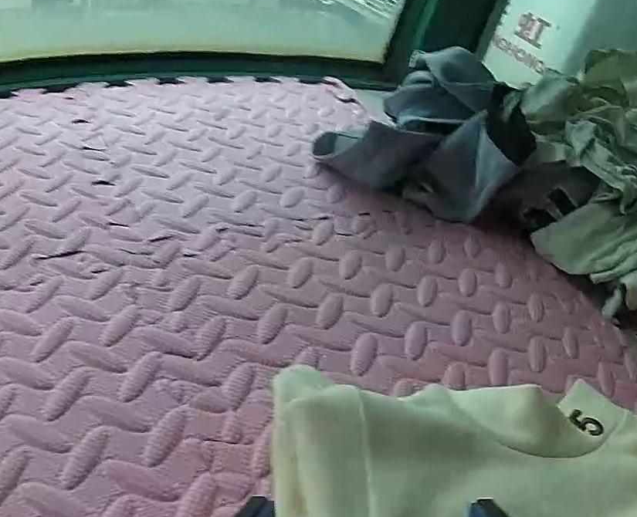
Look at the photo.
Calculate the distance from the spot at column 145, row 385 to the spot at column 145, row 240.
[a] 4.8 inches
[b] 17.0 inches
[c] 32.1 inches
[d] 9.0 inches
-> [a]
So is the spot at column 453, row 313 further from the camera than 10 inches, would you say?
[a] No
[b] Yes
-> [b]
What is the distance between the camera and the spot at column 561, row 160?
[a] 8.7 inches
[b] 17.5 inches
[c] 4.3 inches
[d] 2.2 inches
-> [b]
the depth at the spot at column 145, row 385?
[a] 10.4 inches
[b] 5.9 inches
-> [a]
